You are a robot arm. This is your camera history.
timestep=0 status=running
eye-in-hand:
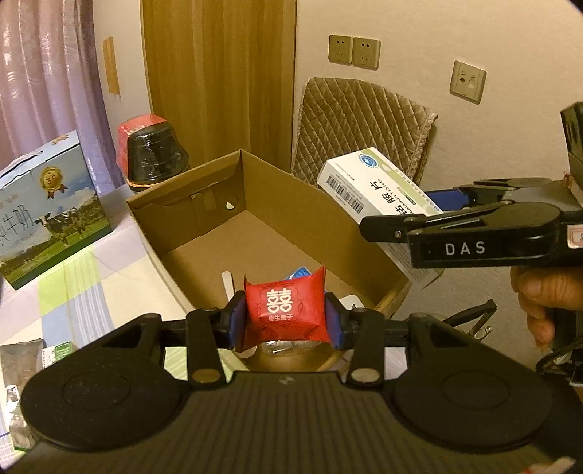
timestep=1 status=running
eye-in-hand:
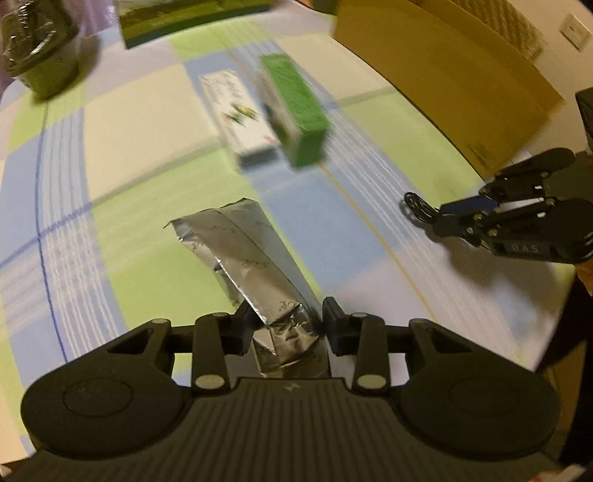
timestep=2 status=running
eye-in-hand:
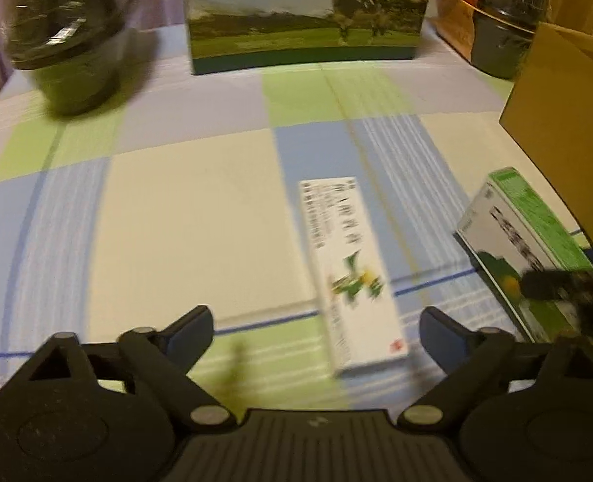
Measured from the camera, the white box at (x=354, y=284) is 0.196 m away.
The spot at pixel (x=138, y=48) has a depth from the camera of 0.399 m.
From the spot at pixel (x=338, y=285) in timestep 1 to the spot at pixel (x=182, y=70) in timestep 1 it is 0.320 m.
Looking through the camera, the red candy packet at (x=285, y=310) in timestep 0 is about 0.138 m away.
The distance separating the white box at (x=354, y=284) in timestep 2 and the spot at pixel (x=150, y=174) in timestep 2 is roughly 0.182 m.
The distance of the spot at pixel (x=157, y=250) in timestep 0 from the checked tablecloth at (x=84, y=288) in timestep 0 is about 0.156 m.
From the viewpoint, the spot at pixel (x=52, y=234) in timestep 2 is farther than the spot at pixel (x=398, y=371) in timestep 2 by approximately 0.040 m.
